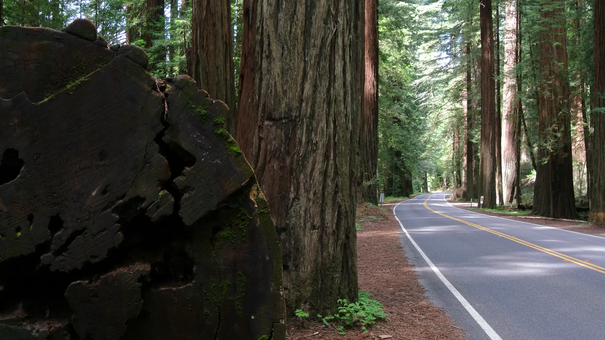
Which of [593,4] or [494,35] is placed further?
[494,35]

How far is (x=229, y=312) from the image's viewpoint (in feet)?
7.79

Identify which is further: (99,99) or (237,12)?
(237,12)

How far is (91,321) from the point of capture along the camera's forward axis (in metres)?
2.26

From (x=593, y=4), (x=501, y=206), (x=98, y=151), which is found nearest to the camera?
(x=98, y=151)

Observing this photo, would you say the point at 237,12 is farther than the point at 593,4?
No

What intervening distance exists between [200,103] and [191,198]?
50cm

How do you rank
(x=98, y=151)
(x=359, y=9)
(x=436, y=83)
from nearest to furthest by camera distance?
(x=98, y=151)
(x=359, y=9)
(x=436, y=83)

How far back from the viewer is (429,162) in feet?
242

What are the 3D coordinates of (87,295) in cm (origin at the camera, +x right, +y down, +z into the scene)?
(-106, 62, 224)

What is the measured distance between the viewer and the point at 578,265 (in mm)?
9969

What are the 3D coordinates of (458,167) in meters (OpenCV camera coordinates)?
(18.38, -0.30, 53.56)

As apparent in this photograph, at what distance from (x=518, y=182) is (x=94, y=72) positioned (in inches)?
1425

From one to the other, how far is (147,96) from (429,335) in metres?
4.40

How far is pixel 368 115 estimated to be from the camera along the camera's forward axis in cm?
2414

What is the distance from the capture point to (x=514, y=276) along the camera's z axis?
8961 millimetres

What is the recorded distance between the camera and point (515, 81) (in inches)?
1208

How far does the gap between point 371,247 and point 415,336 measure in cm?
778

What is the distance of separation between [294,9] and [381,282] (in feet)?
17.2

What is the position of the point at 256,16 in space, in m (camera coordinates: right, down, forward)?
(-0.51, -1.72, 5.11)

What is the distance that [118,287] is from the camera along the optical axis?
225cm

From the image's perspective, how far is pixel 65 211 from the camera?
7.32ft

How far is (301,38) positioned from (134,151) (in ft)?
10.1
